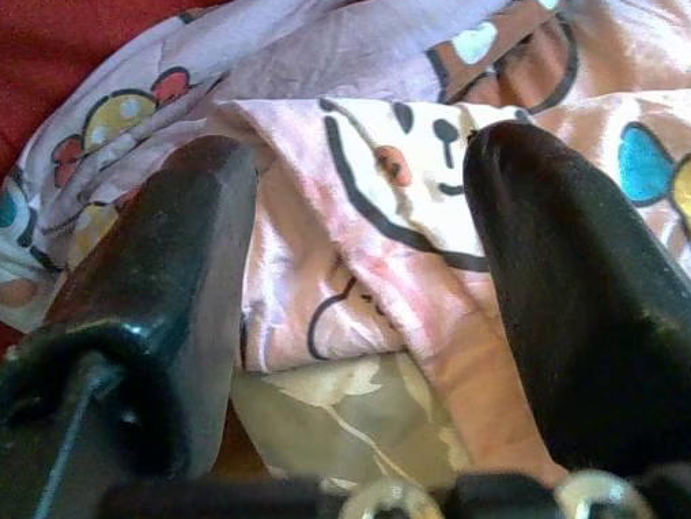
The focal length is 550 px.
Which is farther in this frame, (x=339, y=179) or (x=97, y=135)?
(x=97, y=135)

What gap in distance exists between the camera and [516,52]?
0.430 m

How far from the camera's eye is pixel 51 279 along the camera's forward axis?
425 mm

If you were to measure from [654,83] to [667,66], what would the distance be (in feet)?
0.079

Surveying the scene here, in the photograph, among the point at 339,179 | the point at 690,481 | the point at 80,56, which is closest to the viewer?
the point at 690,481

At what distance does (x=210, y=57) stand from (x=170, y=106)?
0.049 m

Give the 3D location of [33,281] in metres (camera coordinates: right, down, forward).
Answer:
(-0.239, 0.017, 0.416)

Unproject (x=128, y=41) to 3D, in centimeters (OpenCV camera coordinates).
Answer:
(-16.8, -16.8, 41.3)

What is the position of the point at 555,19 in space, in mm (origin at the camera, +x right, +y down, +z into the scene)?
(178, -203, 448)

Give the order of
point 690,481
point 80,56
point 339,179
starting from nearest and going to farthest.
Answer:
point 690,481, point 339,179, point 80,56

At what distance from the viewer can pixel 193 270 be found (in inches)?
2.46

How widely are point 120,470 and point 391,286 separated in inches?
10.62

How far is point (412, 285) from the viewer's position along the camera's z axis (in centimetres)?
33.1

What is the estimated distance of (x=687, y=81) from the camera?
1.275ft

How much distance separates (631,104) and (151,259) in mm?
351

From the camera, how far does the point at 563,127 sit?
34.5 cm

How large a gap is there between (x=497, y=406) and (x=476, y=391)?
0.016m

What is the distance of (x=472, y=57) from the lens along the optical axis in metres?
0.400

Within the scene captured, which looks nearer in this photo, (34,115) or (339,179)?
(339,179)

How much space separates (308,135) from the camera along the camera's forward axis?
12.71 inches

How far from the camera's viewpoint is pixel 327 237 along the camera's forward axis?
33.2cm

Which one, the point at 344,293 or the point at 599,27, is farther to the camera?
the point at 599,27

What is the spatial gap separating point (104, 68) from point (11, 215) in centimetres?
12.6
